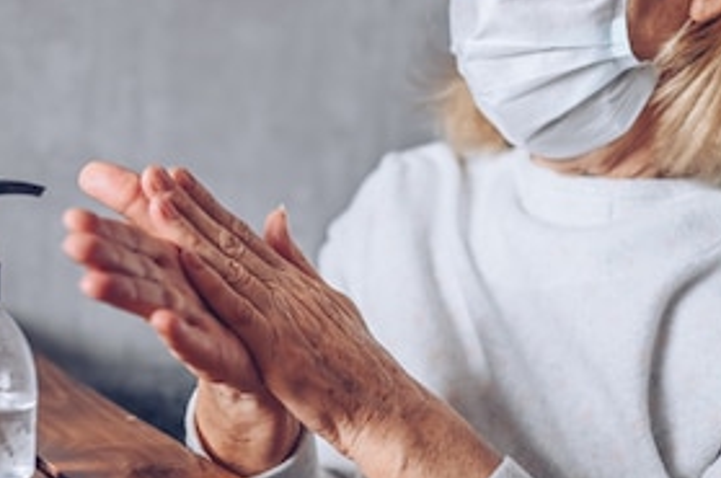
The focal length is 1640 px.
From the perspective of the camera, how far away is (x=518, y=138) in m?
1.33

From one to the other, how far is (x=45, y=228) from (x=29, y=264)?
0.04m

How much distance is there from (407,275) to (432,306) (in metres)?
0.04

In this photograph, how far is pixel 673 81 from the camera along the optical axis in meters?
1.32

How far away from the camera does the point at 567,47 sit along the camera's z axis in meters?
1.29

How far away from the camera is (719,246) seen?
1.25m

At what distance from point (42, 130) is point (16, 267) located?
0.15 metres

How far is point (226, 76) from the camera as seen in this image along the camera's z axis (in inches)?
71.2

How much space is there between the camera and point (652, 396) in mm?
1243

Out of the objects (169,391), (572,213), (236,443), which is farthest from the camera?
(169,391)

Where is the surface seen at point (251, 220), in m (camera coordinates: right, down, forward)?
(-0.12, -0.02, 1.85)

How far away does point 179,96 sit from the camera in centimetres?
179

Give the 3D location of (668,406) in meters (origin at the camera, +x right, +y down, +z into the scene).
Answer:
(0.23, 0.13, 1.23)

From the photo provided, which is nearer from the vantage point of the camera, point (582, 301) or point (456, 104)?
point (582, 301)

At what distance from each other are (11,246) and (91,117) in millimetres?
162

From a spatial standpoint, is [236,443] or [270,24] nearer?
[236,443]

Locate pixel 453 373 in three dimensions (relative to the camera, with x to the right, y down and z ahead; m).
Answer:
(0.07, 0.11, 1.30)

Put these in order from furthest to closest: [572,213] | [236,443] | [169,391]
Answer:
[169,391] → [572,213] → [236,443]

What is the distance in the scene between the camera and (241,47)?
1810 millimetres

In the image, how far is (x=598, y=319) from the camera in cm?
126

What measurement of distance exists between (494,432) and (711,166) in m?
0.27

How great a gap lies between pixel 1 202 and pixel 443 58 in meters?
0.50
